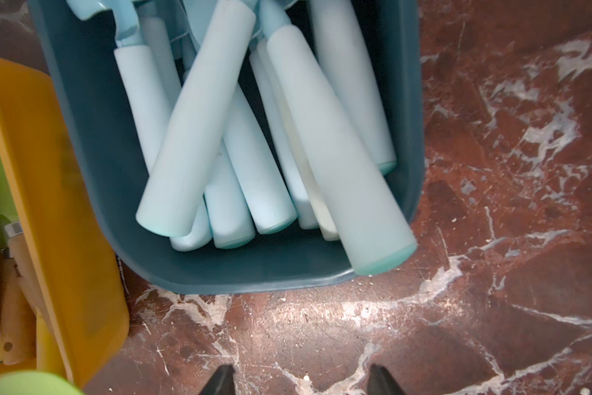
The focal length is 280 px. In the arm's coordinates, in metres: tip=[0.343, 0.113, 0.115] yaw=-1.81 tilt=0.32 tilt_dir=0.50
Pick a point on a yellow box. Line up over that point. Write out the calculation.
Yellow box: pixel (51, 181)
Spot straight below the gripper: (335, 256)
Gap right in the image ≈ -0.181 m
Gap up in the image ≈ 0.049 m
Image right, in the arm's axes = (cos(yaw), sin(yaw)) = (cos(-1.81), sin(-1.81)) = (-0.237, -0.972)
Image up, in the arm's axes = (-sin(yaw), cos(yaw)) = (0.972, -0.237)
Move = gap right × image right + gap up × image up = -0.181 × (-0.237, -0.972) + 0.049 × (0.972, -0.237) = (0.091, 0.164) m
Target = tip + move = (0.343, 0.113) + (0.091, 0.164) = (0.434, 0.277) m
Length of the move = √(0.091² + 0.164²) = 0.188 m
Lined up before the move (within 0.02 m)? 0.188 ≥ 0.02, so no
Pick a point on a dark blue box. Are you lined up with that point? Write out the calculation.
Dark blue box: pixel (90, 117)
Spot straight below the gripper: (335, 256)
Gap right in the image ≈ -0.131 m
Gap up in the image ≈ 0.084 m
Image right, in the arm's axes = (cos(yaw), sin(yaw)) = (cos(-1.81), sin(-1.81)) = (-0.237, -0.972)
Image up, in the arm's axes = (-sin(yaw), cos(yaw)) = (0.972, -0.237)
Move = gap right × image right + gap up × image up = -0.131 × (-0.237, -0.972) + 0.084 × (0.972, -0.237) = (0.113, 0.107) m
Target = tip + move = (0.343, 0.113) + (0.113, 0.107) = (0.456, 0.220) m
Length of the move = √(0.113² + 0.107²) = 0.156 m
Lined up (within 0.02 m)? 0.156 ≥ 0.02, so no
